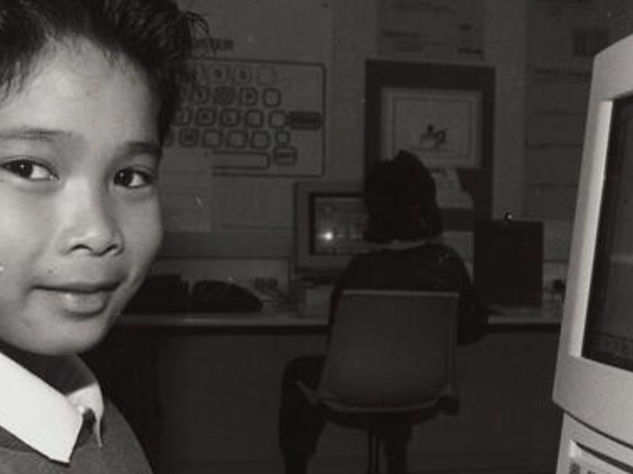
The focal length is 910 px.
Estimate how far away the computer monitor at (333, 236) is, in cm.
326.4
